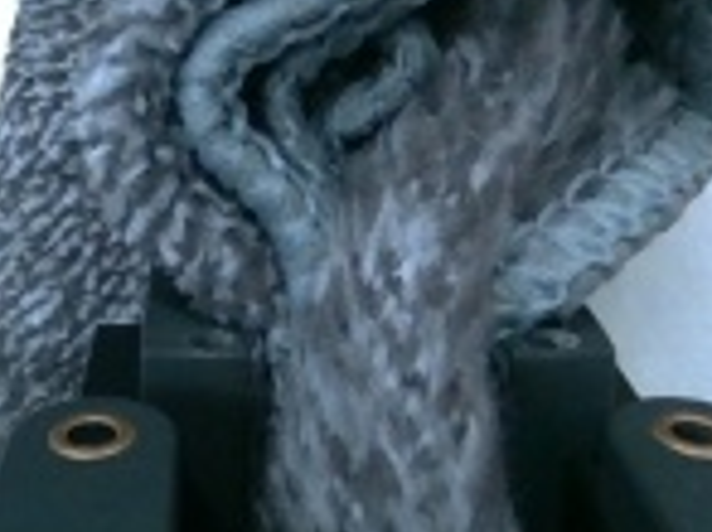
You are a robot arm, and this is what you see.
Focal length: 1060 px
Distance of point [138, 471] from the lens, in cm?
6.9 centimeters
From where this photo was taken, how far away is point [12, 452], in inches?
2.7 inches
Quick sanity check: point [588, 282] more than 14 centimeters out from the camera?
No
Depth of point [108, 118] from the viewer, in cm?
7.4 centimeters
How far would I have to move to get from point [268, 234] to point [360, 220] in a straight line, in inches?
0.3 inches
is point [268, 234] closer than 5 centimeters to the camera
No
